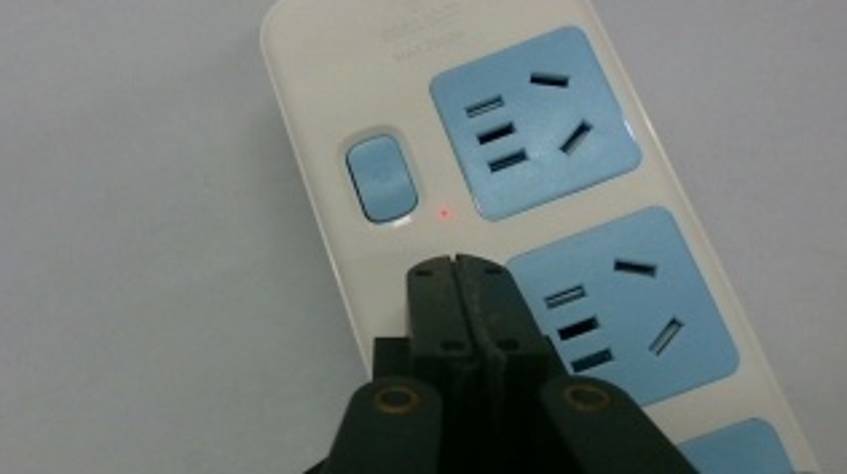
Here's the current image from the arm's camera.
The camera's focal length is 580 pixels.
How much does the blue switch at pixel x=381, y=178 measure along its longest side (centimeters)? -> 1.9 cm
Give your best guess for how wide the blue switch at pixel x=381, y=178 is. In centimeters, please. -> 1.2 cm
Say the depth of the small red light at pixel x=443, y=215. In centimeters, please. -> 11.7 cm
